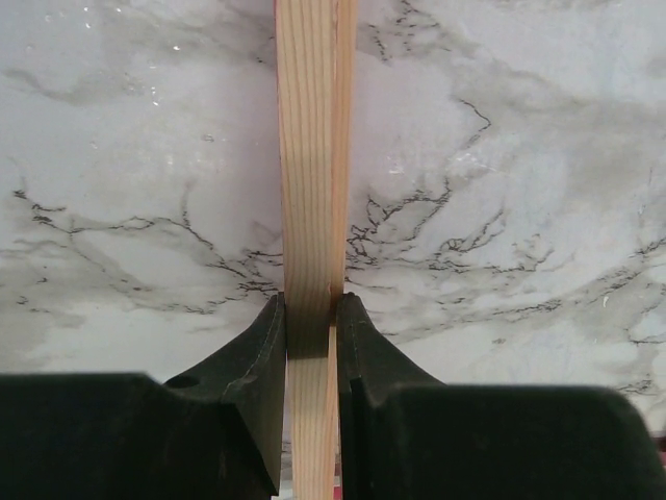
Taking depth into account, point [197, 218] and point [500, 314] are 13.5 centimeters apart.
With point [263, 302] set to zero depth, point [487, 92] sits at -3.6 centimeters.
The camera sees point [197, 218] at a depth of 14.5 centimeters.
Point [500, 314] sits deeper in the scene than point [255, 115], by 5.5 centimeters.
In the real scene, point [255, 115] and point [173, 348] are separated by 10.7 centimeters, point to point.
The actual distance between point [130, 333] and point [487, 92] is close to 16.5 centimeters.
